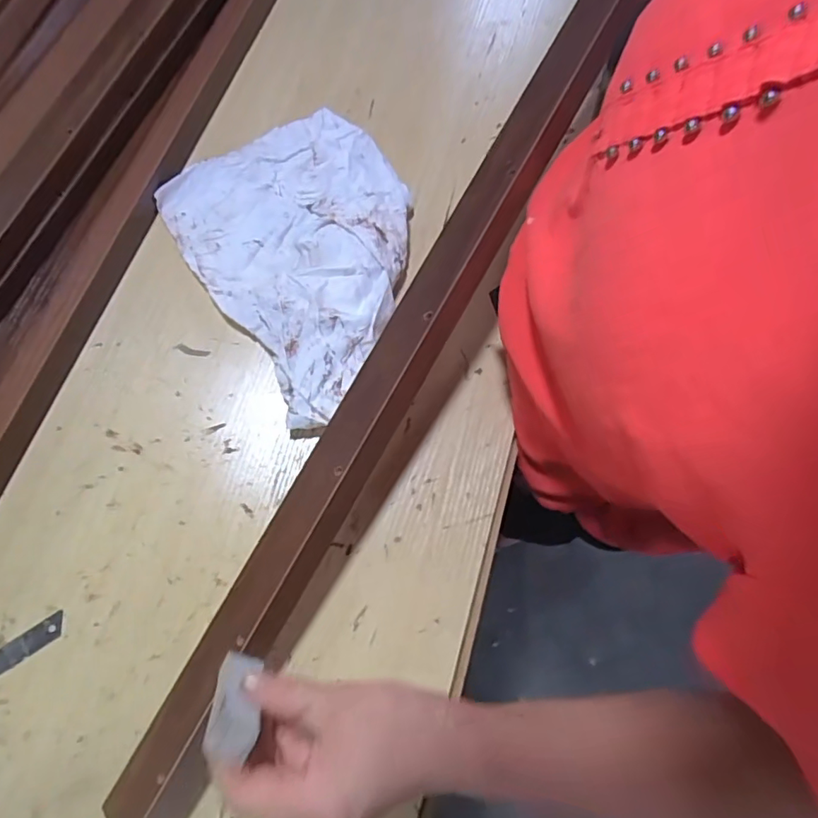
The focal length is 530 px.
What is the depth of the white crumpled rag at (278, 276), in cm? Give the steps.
Edge pixels: (176, 175), (328, 424)
True size ≈ 27.1 cm
Size in the image = sqrt((328 - 176)^2 + (424 - 175)^2) = 292 px
Distance from the camera = focal length * true size / size in the image = 530 * 27.1 / 292 = 49.2 cm
